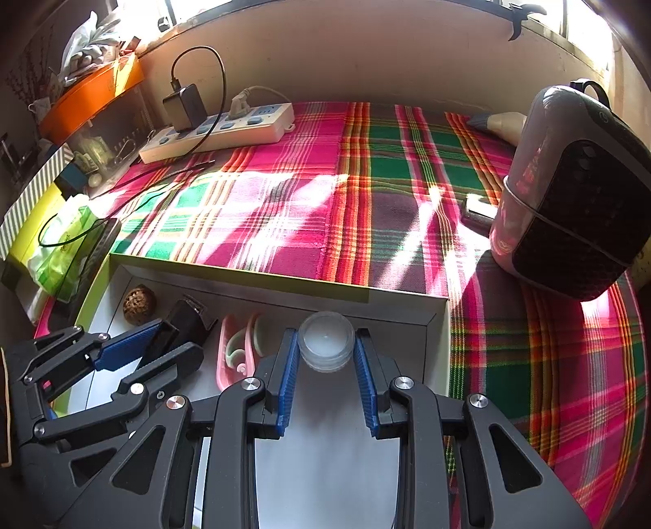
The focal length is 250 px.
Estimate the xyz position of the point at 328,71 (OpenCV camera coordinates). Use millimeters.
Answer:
(9, -323, 306)

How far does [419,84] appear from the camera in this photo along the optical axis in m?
0.290

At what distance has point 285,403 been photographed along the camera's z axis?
7.6cm

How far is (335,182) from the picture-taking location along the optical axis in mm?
209

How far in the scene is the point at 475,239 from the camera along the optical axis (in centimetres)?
16.1

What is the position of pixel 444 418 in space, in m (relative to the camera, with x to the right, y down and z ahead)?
(0.039, 0.046, 0.064)

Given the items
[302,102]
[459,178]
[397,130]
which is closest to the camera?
[459,178]

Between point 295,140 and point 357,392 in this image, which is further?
point 295,140

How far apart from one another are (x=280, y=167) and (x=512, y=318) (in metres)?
0.239

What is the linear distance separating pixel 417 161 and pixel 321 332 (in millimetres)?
197

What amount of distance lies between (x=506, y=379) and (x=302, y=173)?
0.754ft

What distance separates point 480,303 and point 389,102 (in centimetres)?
35.5

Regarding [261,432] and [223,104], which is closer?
[261,432]

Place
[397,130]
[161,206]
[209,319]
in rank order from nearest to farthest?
[209,319], [161,206], [397,130]

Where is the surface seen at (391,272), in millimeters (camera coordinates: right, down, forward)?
(43, -1, 156)

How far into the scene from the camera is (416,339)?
0.128 metres

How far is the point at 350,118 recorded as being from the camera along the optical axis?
283 mm

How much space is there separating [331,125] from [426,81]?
0.190 metres

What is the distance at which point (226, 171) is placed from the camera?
0.238m

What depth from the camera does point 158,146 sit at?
28.3 cm

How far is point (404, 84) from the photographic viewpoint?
0.978 feet

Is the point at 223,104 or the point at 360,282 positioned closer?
the point at 360,282

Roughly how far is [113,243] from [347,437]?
29.6 cm
